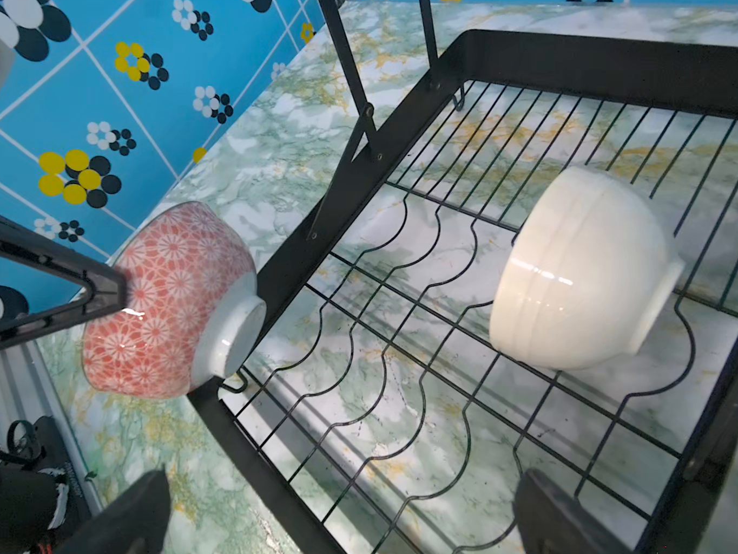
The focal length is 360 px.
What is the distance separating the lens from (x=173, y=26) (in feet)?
1.657

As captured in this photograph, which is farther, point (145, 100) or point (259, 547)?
point (145, 100)

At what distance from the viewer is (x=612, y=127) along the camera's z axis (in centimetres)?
34.9

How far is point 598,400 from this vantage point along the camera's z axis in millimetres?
249

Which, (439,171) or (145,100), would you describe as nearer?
(439,171)

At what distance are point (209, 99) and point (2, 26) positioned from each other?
0.254m

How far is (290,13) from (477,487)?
0.723 metres

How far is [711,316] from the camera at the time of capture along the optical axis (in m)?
0.256

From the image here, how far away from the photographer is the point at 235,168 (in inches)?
19.56

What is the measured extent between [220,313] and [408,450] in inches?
6.46

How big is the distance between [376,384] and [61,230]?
496 millimetres

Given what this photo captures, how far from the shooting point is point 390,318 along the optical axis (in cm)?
31.4

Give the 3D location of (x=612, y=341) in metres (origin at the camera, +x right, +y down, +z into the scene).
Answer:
(0.122, 0.031, 0.198)

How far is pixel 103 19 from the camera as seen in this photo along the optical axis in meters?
0.441

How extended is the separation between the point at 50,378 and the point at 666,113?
0.684 m

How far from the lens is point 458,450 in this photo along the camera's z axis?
0.257 meters

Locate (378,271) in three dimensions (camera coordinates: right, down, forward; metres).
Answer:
(0.008, -0.004, 0.341)

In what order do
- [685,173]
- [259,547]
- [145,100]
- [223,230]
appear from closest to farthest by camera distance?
[223,230]
[259,547]
[685,173]
[145,100]

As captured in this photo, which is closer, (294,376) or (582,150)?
(294,376)

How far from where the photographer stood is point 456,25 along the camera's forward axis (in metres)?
0.520

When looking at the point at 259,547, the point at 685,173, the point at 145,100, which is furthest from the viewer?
the point at 145,100

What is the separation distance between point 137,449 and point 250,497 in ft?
0.455

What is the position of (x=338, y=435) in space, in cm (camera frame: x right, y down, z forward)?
(-2.4, 11.6, 28.0)
